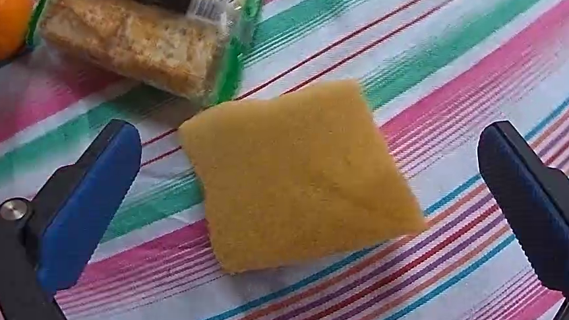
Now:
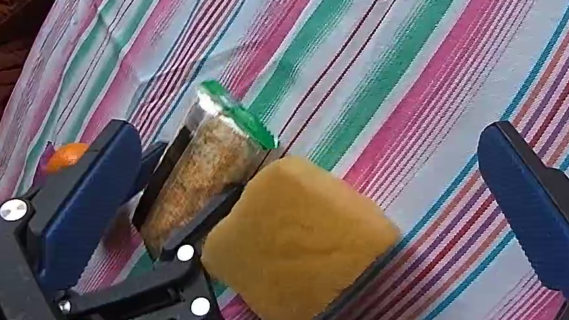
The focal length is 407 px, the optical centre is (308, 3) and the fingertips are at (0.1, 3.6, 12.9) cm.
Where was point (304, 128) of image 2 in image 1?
[336, 68]
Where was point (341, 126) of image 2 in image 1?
[377, 82]
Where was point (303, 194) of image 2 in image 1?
[360, 127]
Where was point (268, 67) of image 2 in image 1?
out of view
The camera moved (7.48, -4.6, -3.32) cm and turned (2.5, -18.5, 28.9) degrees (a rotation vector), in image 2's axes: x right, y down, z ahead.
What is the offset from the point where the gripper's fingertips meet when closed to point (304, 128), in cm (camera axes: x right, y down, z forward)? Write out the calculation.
Same point in image 1: (336, 68)
Lens distortion: small
Corrected for the turn = (336, 68) rotated by (-2.5, 18.5, -28.9) degrees = (508, 34)
Shift in x = 508 - 304 = 204 px
Pixels from centre = 508 - 308 = 200 px
Depth = (focal length · move right - pixels from centre · move ahead) / shift = (407 · 7.48 - 200 · (-3.32)) / 204 = (3044.36 - (-664)) / 204 = 3708.36 / 204 = 18.2 cm
Right of the camera ≈ -0.1 cm
Down from the camera ≈ 5.8 cm
Offset = (right, down, depth) - fingertips = (-0.1, 5.8, 18.2) - (0.1, 3.6, 12.9) = (-0.2, 2.2, 5.3) cm
Is that point where the fingertips would close? no
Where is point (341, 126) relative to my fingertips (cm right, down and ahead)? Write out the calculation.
Same point in image 1: (377, 82)
Lens distortion: small
Corrected for the turn = (377, 82) rotated by (-2.5, 18.5, -28.9) degrees = (562, 26)
Shift in x = 562 - 341 = 221 px
Pixels from centre = 562 - 308 = 254 px
Depth = (focal length · move right - pixels from centre · move ahead) / shift = (407 · 7.48 - 254 · (-3.32)) / 221 = (3044.36 - (-843.28)) / 221 = 3887.64 / 221 = 17.6 cm
Right of the camera ≈ 1.5 cm
Down from the camera ≈ 5.5 cm
Offset = (right, down, depth) - fingertips = (1.5, 5.5, 17.6) - (0.1, 3.6, 12.9) = (1.4, 1.9, 4.7) cm
Is that point where the fingertips would close? no
